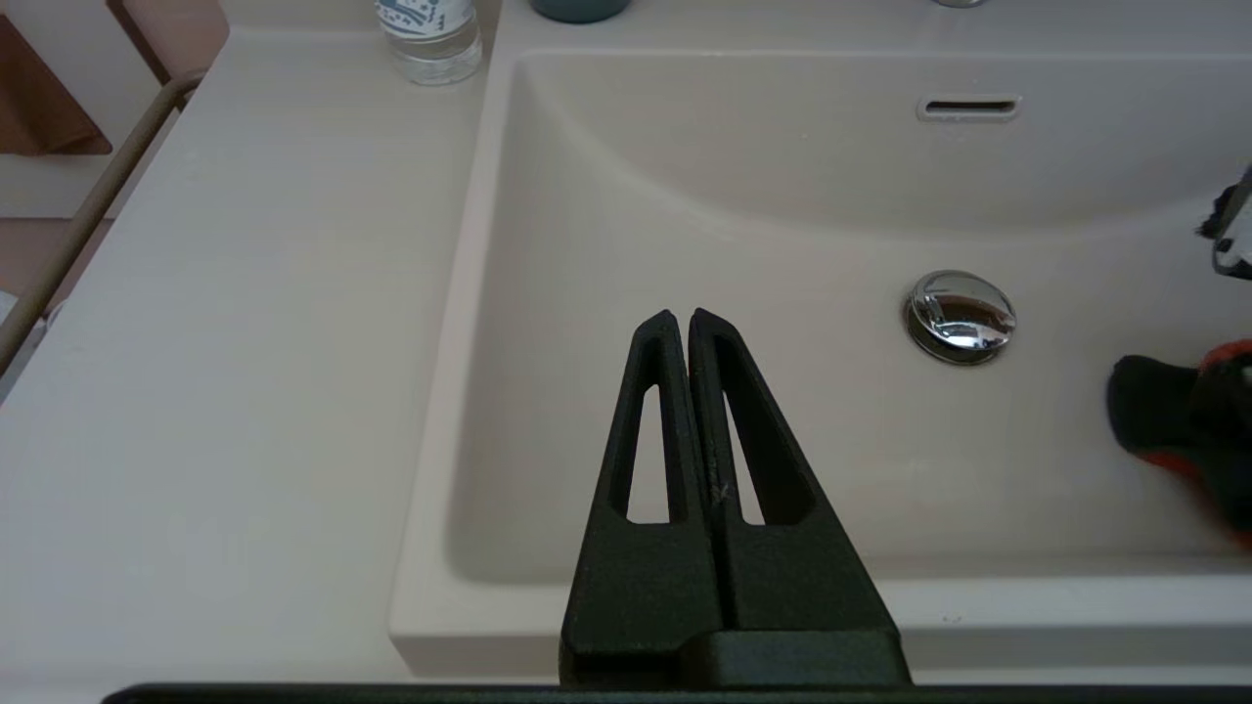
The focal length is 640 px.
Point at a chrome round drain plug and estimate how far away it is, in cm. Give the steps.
Position in the image: (959, 311)
Opposite edges: (914, 288), (1003, 347)
Apparent size = √((1003 − 914)² + (347 − 288)²) = 107 px
Actual size ≈ 6.9 cm
Depth = focal length × actual size ÷ apparent size = 640 × 6.9 ÷ 107 = 41.3 cm
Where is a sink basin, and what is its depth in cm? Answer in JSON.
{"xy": [719, 172], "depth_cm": 45.4}
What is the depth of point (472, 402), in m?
0.258
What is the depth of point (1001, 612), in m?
0.211
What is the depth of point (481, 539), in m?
0.251
